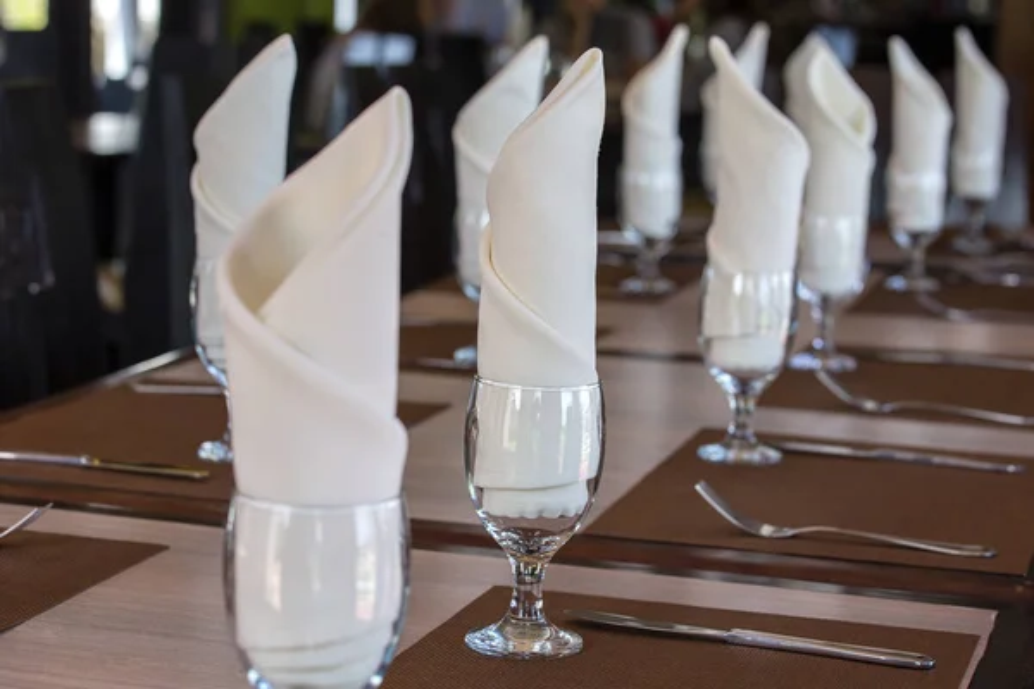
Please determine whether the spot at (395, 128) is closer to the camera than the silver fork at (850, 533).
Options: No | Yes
Yes

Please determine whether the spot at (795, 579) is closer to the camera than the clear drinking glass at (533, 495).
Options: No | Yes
No

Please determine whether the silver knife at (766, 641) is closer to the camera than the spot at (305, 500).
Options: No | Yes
No

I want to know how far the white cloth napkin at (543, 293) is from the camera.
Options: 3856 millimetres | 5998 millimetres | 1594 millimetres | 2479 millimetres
1594 millimetres

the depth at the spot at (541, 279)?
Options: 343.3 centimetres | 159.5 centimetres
159.5 centimetres

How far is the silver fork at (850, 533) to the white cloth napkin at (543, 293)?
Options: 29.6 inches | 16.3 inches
16.3 inches

